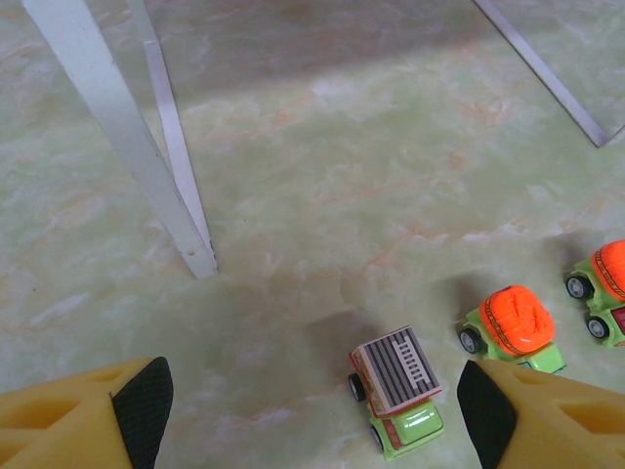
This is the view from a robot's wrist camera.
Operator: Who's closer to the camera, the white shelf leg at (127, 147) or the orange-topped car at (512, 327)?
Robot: white shelf leg
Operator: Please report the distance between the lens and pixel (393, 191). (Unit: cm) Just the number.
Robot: 24.3
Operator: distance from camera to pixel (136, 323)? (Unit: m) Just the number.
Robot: 0.198
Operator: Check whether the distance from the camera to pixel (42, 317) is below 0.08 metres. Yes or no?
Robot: no
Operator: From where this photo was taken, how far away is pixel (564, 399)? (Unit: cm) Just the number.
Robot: 7.0
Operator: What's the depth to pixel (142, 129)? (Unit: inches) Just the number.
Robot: 4.4
